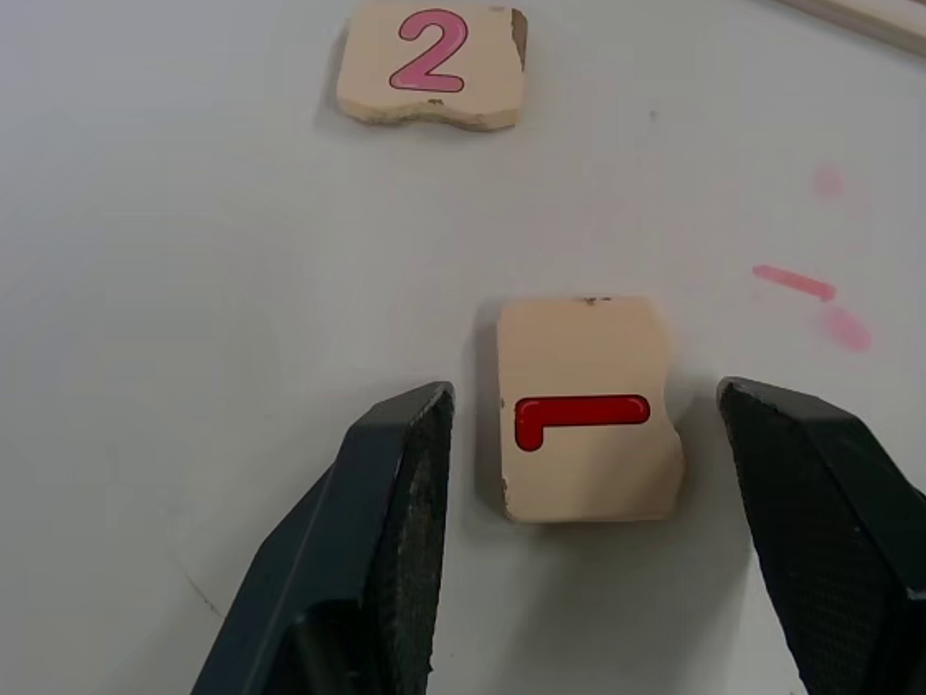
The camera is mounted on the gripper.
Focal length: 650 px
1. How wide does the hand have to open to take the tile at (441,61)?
Approx. 34 mm.
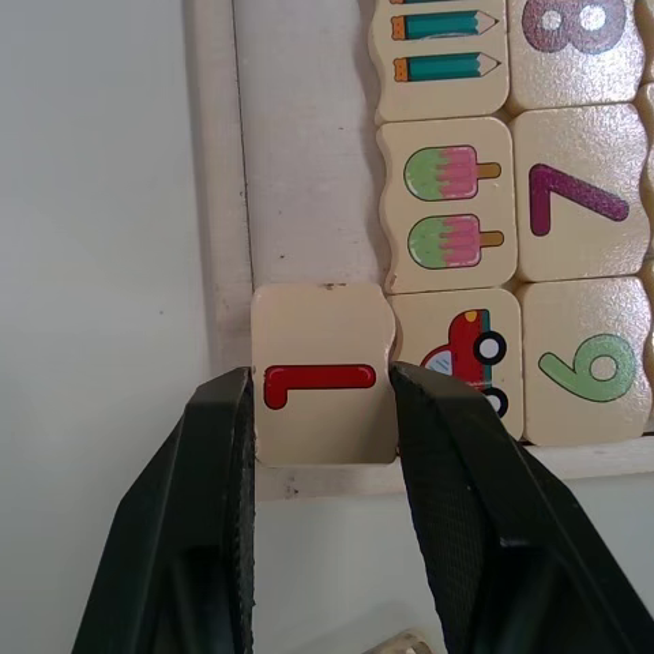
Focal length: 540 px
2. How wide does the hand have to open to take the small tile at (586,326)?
Approx. 26 mm.
